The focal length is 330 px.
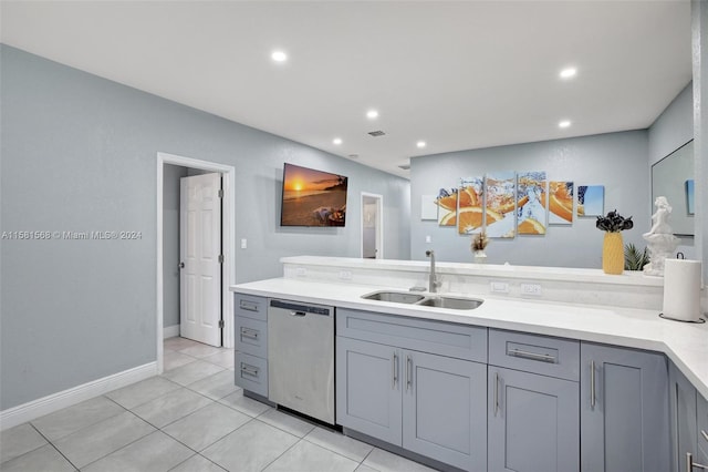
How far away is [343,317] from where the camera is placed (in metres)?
2.18

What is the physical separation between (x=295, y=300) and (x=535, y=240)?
3.91 metres

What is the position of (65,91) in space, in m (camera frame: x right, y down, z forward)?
(-2.27, -1.13, 2.61)

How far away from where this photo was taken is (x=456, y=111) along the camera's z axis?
3.61 m

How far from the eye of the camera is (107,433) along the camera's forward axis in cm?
226

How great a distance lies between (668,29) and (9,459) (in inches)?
193

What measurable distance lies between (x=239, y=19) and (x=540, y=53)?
6.92 feet

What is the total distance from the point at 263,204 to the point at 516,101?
3.12 meters

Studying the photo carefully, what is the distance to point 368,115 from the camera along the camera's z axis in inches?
148

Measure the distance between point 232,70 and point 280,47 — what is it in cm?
58

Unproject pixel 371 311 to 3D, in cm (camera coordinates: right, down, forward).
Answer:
(11, 47, 206)

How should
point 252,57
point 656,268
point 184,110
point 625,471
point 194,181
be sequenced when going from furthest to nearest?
point 194,181
point 184,110
point 252,57
point 656,268
point 625,471

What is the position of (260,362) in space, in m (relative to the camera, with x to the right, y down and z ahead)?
(-0.73, 0.99, 2.60)

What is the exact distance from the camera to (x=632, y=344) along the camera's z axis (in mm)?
1410

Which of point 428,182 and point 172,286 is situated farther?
point 428,182

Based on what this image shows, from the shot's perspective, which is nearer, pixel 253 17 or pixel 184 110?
pixel 253 17

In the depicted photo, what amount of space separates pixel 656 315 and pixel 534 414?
0.88 metres

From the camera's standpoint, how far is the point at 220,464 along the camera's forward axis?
1.94 m

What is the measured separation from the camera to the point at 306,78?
111 inches

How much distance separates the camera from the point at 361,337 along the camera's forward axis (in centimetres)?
211

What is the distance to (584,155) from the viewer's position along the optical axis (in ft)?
14.9

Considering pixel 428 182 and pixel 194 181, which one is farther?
pixel 428 182

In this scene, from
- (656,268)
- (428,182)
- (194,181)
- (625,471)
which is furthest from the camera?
(428,182)
